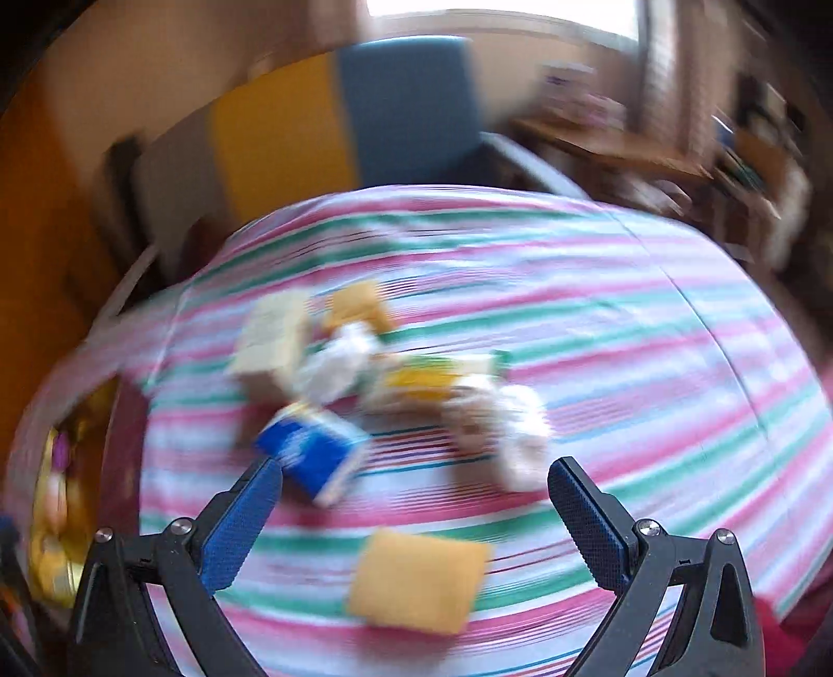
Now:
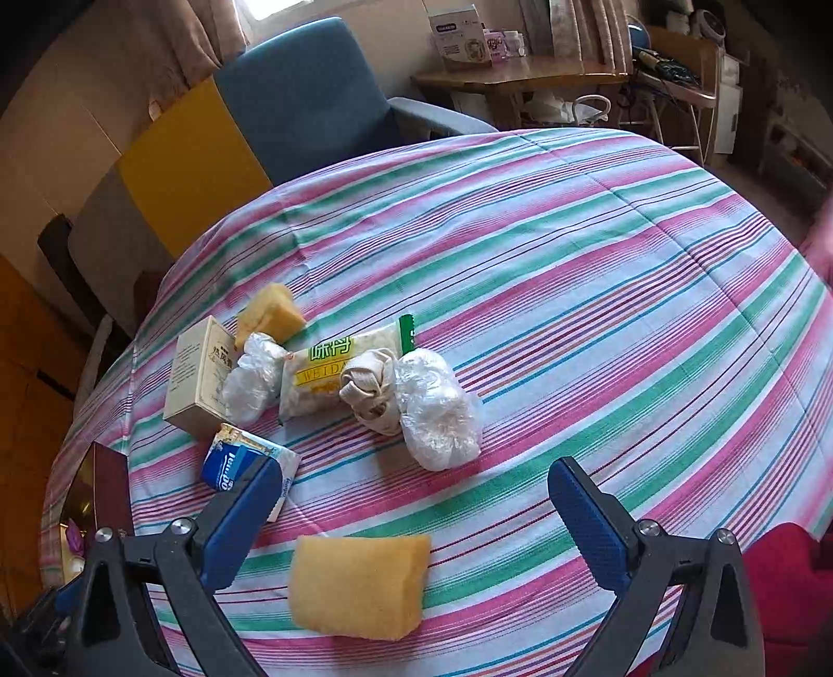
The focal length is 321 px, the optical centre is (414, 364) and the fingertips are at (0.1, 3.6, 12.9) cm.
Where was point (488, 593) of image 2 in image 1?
[527, 605]
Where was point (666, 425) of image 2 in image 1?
[685, 496]
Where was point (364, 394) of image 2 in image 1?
[466, 412]
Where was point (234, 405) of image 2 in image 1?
[311, 384]
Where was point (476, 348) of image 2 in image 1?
[553, 396]
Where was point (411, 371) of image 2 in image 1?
[509, 402]
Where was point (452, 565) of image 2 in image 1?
[503, 576]
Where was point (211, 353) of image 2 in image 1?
[295, 325]
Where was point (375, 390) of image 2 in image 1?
[477, 411]
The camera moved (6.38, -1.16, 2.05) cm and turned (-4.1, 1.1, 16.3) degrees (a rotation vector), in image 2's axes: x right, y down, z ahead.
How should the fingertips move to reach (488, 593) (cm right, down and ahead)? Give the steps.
In image 1: (527, 605)
Lens distortion: too large to triangulate
Depth ≈ 13.6 cm
Right of the camera ≈ 3.9 cm
Down from the camera ≈ 12.3 cm
Offset = (right, down, depth) − fingertips = (3.9, 12.3, 13.6) − (0.1, 3.6, 12.9) = (3.8, 8.7, 0.7) cm
Is that point where the fingertips would close? no
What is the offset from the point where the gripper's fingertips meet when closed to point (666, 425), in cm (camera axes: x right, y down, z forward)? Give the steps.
In image 1: (685, 496)
Lens distortion: too large to triangulate
Depth ≈ 14.8 cm
Right of the camera ≈ 15.3 cm
Down from the camera ≈ 3.7 cm
Offset = (right, down, depth) − fingertips = (15.3, 3.7, 14.8) − (0.1, 3.6, 12.9) = (15.2, 0.1, 1.9) cm
Is that point where the fingertips would close? no
